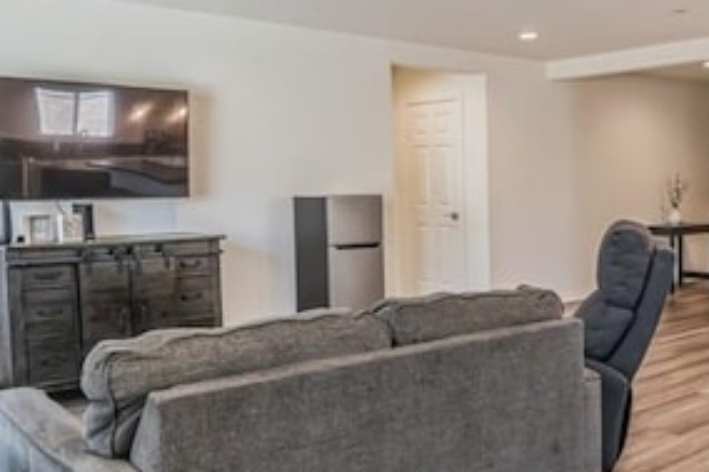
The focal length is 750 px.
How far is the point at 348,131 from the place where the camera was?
601cm

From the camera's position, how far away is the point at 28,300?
4.13 meters

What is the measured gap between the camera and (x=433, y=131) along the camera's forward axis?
7.46m

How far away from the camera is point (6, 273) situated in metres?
4.06

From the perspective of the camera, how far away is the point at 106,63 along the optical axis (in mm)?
4803

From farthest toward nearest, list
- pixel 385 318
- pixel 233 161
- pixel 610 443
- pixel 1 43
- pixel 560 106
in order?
1. pixel 560 106
2. pixel 233 161
3. pixel 1 43
4. pixel 610 443
5. pixel 385 318

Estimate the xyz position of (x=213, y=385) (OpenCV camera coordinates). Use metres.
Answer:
(-0.31, 0.32, 1.69)

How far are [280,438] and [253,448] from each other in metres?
0.07

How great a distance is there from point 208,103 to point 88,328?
1784mm

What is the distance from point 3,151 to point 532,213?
4.84 meters

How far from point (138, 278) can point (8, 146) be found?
1.04m

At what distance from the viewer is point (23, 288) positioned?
4.11m

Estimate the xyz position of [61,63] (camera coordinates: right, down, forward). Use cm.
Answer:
(-181, -108, 462)

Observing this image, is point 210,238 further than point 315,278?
No

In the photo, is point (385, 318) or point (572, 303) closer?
point (385, 318)

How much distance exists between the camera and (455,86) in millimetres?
7159

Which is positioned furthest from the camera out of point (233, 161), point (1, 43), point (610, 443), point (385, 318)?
point (233, 161)

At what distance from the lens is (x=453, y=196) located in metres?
7.28

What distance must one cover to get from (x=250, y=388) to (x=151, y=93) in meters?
3.48

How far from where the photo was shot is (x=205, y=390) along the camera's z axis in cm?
166

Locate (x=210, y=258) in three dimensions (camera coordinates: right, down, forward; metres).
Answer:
(-0.89, 0.12, 4.74)

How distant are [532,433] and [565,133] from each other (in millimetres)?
5835
